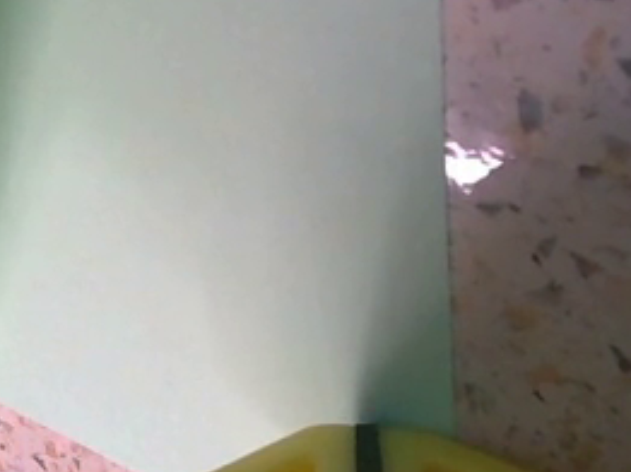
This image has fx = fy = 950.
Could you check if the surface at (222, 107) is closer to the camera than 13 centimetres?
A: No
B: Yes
B
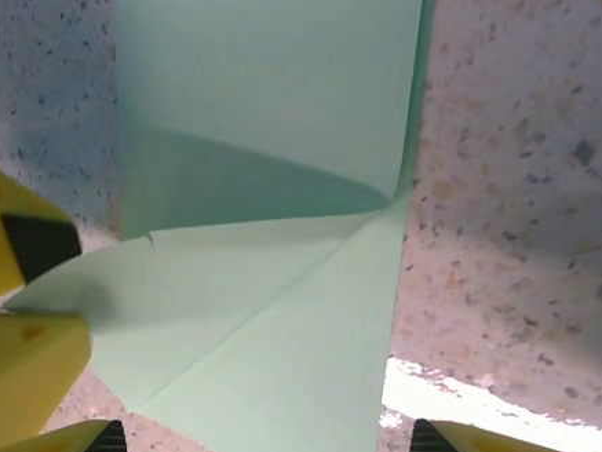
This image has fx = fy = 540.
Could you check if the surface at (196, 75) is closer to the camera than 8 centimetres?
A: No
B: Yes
A
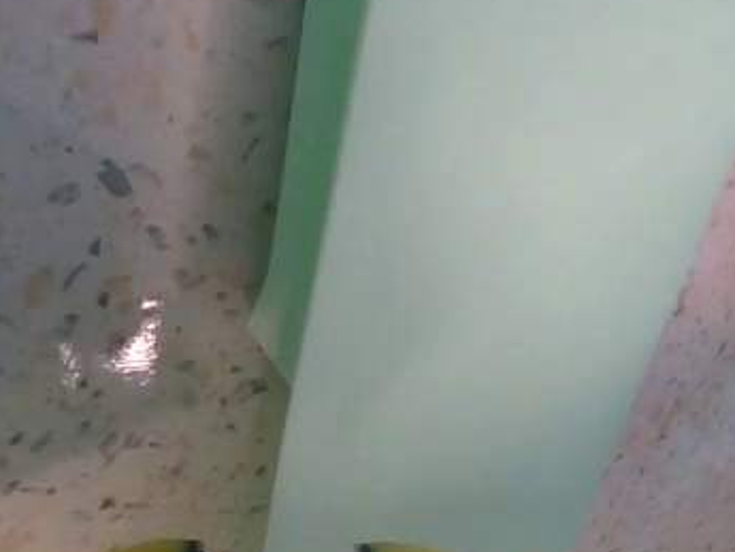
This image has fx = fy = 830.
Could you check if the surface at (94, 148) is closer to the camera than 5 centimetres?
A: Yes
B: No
B
